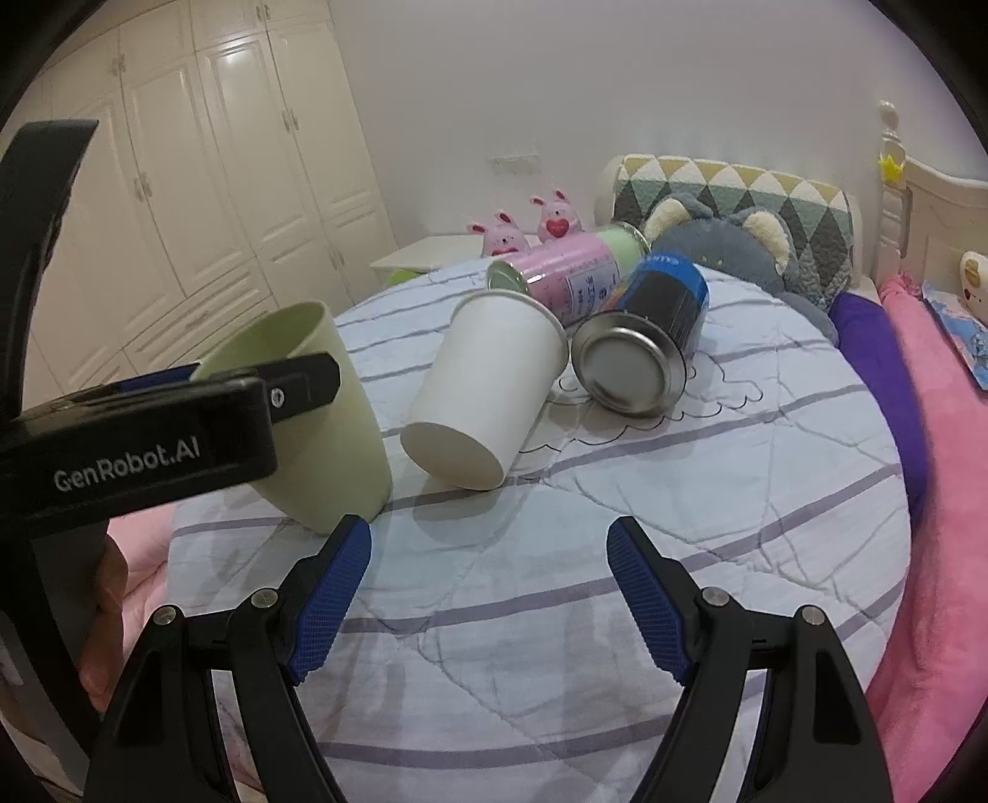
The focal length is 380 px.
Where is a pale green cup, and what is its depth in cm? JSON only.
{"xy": [334, 469], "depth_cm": 14.9}
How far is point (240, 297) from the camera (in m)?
1.445
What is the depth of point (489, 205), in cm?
138.4
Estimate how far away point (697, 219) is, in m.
0.668
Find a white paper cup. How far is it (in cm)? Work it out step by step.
Pixel: (502, 355)
Opposite edges: (439, 479), (530, 297)
Size in the image = sqrt((530 - 439)^2 + (479 - 297)^2) = 203 px
Actual size: about 10.2 cm
Distance from the camera = focal length * actual size / size in the image = 380 * 10.2 / 203 = 19.1 cm
